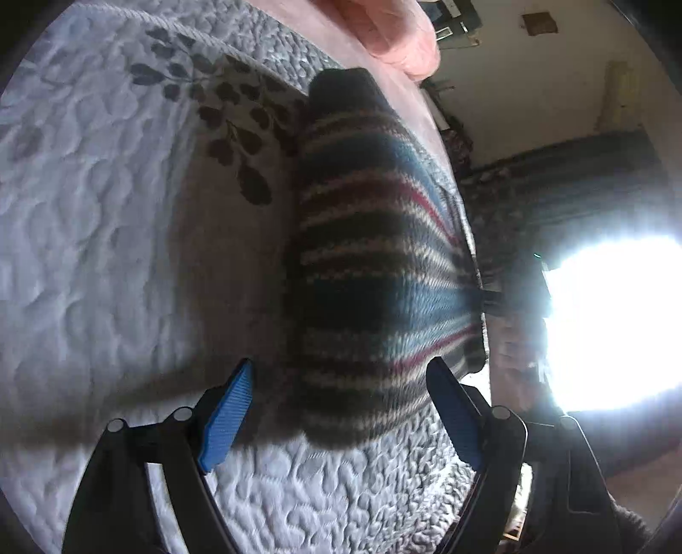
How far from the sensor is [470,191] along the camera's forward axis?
2.22m

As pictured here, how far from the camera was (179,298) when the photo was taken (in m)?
0.11

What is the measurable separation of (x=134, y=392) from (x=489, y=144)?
276.2 centimetres

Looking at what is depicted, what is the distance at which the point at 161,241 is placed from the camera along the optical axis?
106 mm

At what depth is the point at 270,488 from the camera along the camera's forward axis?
0.451 feet

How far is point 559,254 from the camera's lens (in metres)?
1.70

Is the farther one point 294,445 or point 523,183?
point 523,183

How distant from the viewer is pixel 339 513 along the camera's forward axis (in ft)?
0.61

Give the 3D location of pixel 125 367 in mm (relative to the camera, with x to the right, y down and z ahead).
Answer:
(-90, 32, 81)

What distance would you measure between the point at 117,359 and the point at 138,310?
0.080 feet

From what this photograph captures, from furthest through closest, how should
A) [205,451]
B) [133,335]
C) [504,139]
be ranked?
[504,139], [133,335], [205,451]

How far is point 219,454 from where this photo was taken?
0.229 feet

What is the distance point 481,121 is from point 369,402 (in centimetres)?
246.9

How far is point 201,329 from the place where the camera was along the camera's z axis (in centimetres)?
11.9

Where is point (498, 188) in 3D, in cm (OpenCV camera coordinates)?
(156.3, -100.2, 204.0)

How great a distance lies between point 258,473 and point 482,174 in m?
2.79
